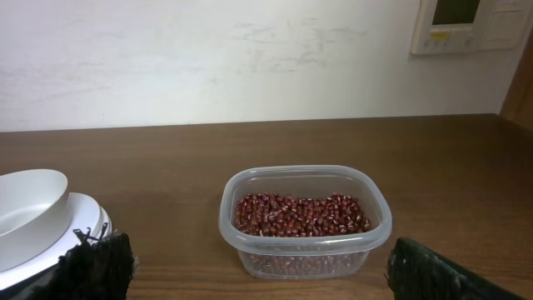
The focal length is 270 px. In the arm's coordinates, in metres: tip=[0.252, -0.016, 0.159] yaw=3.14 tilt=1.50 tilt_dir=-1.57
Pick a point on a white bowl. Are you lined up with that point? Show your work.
White bowl: pixel (48, 213)
Going straight down, the gripper lands: below the image
Gap right in the image ≈ -0.209 m
Gap up in the image ≈ 0.125 m
Image right, in the arm's axes = (cos(yaw), sin(yaw)) = (cos(3.14), sin(3.14)) = (-1.000, 0.002)
Image up, in the arm's axes = (-sin(yaw), cos(yaw)) = (-0.002, -1.000)
Move = gap right × image right + gap up × image up = -0.209 × (-1.000, 0.002) + 0.125 × (-0.002, -1.000) = (0.209, -0.125) m
Goal = tip + move = (0.252, -0.016) + (0.209, -0.125) = (0.461, -0.141) m
Distance to move = √(0.209² + (-0.125)²) = 0.244 m
Lined up (within 0.02 m)? 0.244 ≥ 0.02, so no
